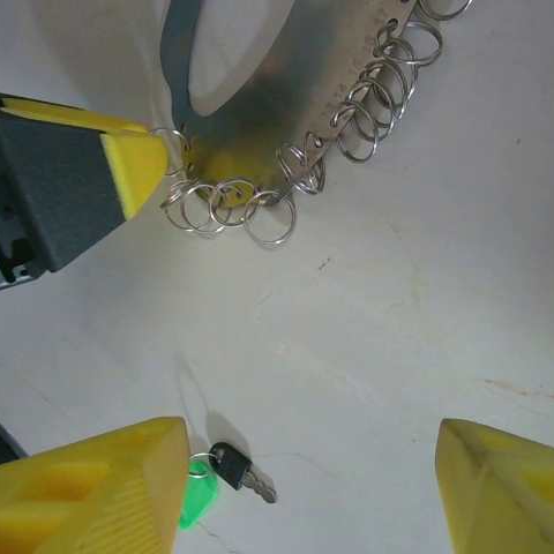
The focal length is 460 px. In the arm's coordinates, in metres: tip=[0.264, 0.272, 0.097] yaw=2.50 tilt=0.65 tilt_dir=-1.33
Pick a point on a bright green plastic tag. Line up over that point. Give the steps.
Bright green plastic tag: pixel (202, 489)
Spot straight below the gripper: (427, 355)
Gap right in the image ~ -0.111 m
Gap up in the image ~ -0.084 m
Image right, in the arm's axes = (cos(yaw), sin(yaw)) = (cos(2.50), sin(2.50)) = (-0.801, 0.598)
Image up, in the arm's axes = (-sin(yaw), cos(yaw)) = (-0.598, -0.801)
Move = gap right * image right + gap up * image up = -0.111 * (-0.801, 0.598) + (-0.084) * (-0.598, -0.801) = (0.139, 0.001) m
Goal = tip + move = (0.264, 0.272) + (0.139, 0.001) = (0.403, 0.273) m
Distance to move = sqrt(0.139**2 + 0.001**2) = 0.139 m
Lined up already (within 0.02 m)? 0.139 >= 0.02, so no
